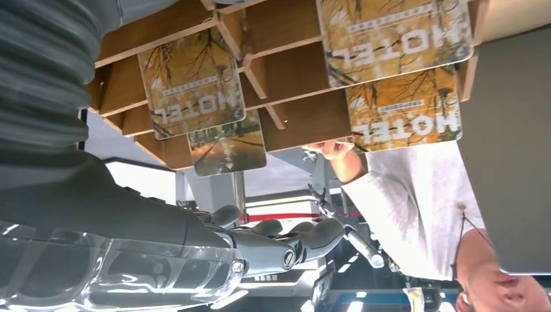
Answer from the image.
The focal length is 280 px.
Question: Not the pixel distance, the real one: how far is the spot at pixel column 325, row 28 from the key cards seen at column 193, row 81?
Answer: Straight-line distance, the spot at pixel column 325, row 28 to the key cards seen at column 193, row 81: 6.8 cm.

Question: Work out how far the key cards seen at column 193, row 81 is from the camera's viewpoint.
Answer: The distance between the lens and the key cards seen at column 193, row 81 is 14.0 cm.

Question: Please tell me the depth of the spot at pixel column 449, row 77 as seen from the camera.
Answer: The distance from the camera to the spot at pixel column 449, row 77 is 14.0 cm.

